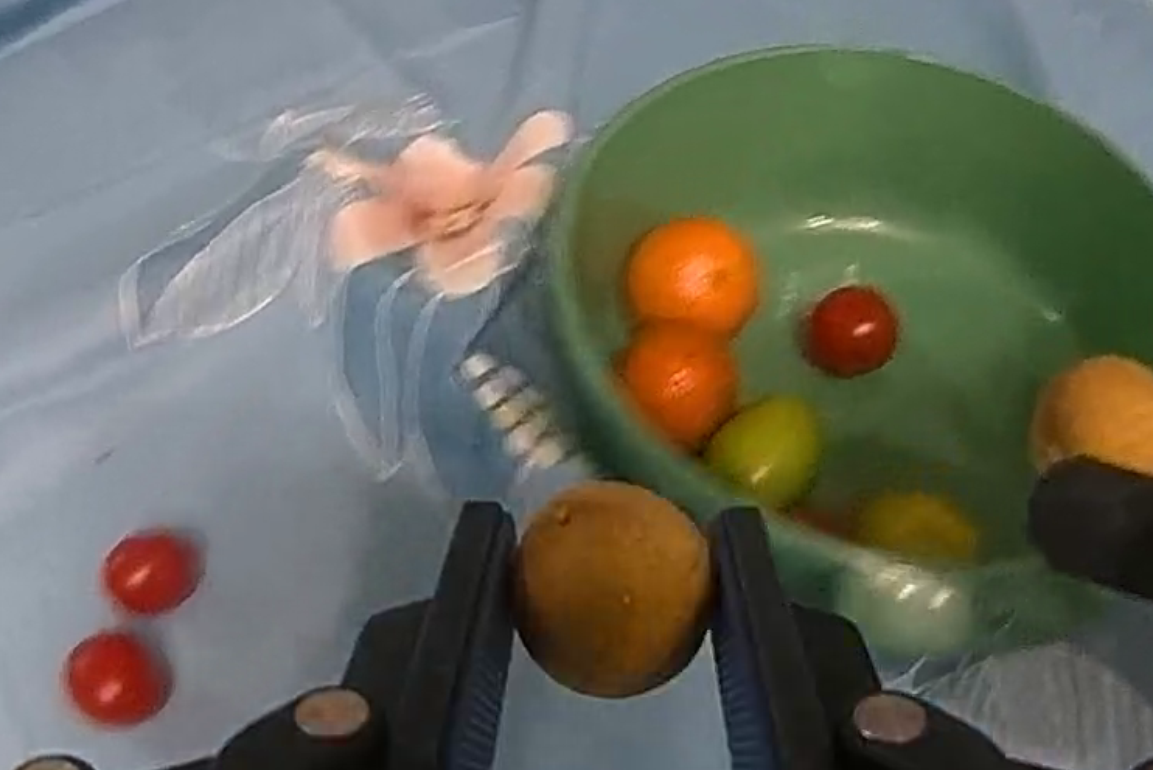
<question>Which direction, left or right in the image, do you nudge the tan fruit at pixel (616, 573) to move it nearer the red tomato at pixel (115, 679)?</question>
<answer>left</answer>
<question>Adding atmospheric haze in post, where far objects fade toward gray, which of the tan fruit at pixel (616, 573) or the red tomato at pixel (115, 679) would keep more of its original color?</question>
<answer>the tan fruit</answer>
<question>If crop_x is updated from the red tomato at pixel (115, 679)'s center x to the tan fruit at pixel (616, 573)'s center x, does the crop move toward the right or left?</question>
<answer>right</answer>
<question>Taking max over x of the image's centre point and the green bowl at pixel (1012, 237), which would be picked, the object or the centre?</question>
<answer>the object</answer>
